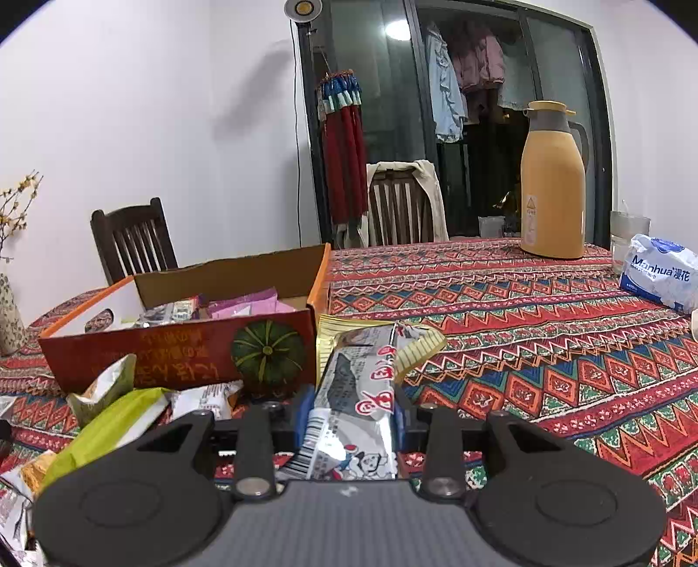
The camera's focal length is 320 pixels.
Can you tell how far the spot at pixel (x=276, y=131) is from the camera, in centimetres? 173.7
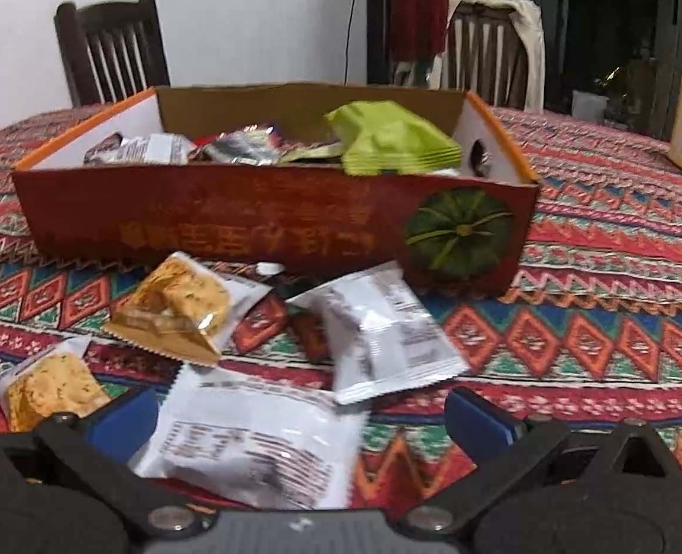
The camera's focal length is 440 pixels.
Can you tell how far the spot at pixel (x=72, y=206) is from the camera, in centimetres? 24.2
